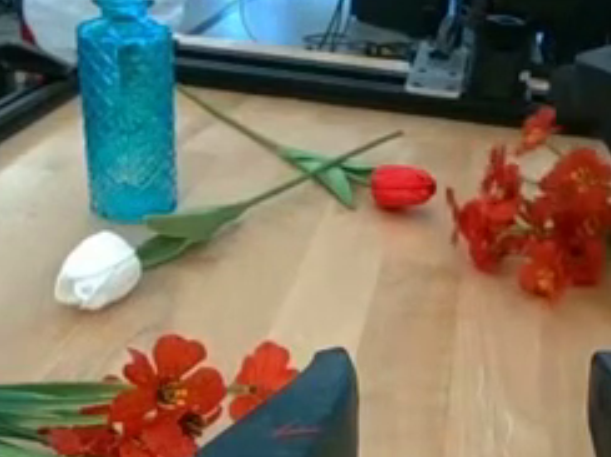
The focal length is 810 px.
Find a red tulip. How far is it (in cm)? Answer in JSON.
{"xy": [400, 183], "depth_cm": 55.9}
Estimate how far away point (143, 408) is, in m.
0.254
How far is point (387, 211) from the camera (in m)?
0.563
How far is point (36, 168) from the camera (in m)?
0.568
